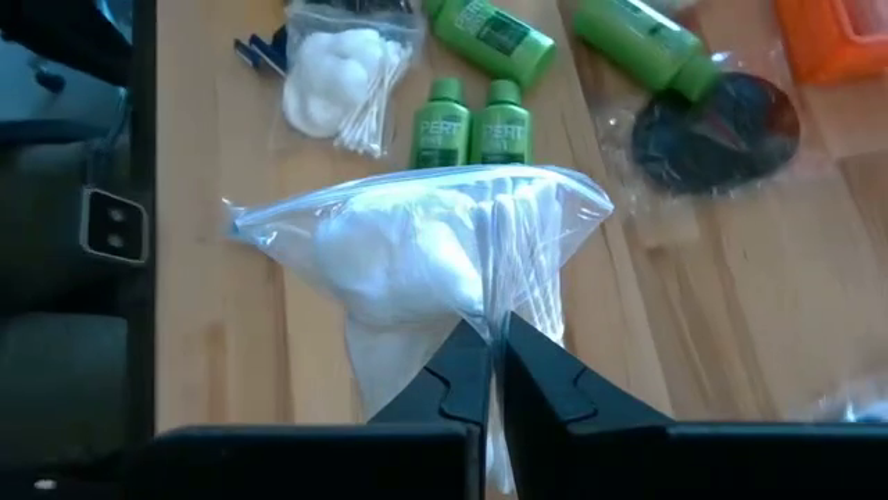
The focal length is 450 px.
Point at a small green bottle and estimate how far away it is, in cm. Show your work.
Position in the image: (441, 118)
Opposite edges: (414, 121), (469, 125)
Apparent size = sqrt((469 - 414)^2 + (125 - 121)^2) = 55 px
Actual size: about 3.5 cm
Depth = focal length * actual size / apparent size = 450 * 3.5 / 55 = 28.6 cm
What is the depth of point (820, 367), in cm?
23.7
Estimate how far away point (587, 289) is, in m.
0.264
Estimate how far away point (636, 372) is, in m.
0.249
